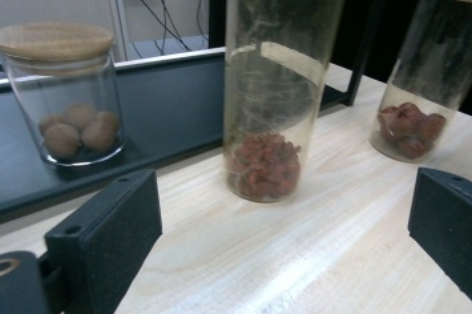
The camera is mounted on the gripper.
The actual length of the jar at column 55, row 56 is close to 10.2 cm.
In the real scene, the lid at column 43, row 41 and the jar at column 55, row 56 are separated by 1.7 cm, point to point.
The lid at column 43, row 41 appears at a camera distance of 17.6 cm.
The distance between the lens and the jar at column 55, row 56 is 17.0 cm.
